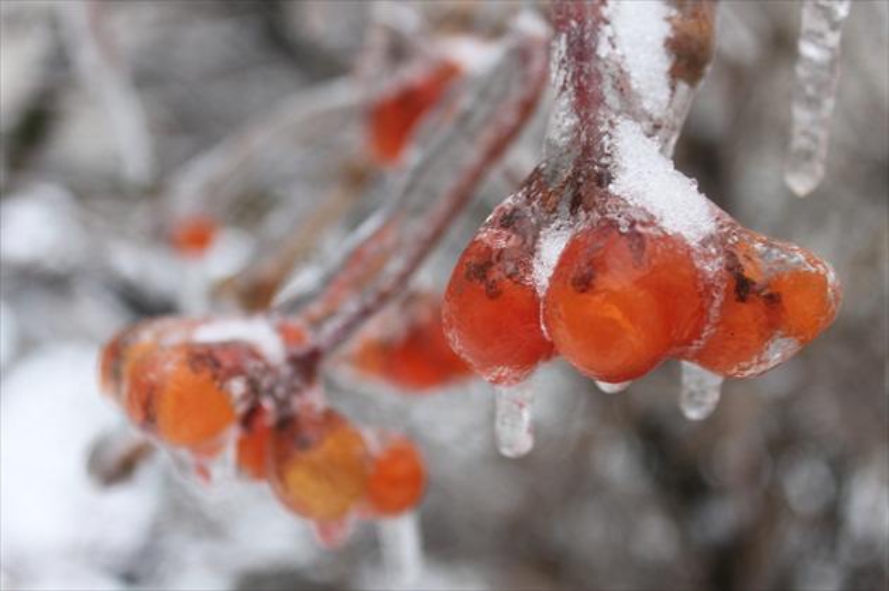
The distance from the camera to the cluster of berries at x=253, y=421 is 9.8 cm.
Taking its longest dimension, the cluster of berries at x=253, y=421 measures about 2.6 cm.
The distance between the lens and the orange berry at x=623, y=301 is 6.9 cm.
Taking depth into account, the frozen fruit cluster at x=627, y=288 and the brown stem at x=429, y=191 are 3.4 cm apart.
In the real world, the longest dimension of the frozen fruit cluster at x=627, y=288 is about 2.2 cm.
